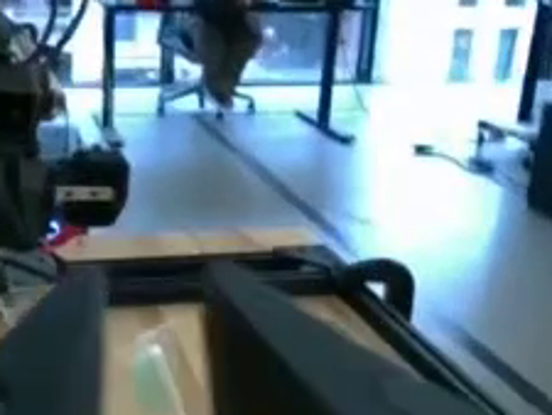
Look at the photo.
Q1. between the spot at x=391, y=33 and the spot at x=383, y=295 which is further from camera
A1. spot at x=391, y=33

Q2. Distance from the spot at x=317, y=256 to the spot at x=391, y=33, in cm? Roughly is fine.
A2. 454

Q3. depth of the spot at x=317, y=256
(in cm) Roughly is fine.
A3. 85

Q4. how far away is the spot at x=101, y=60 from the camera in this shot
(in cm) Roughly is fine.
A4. 440

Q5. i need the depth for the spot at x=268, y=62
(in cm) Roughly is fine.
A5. 476

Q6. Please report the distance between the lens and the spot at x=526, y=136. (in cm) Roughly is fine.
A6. 402

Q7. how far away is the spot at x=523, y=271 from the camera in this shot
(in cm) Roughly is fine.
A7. 300

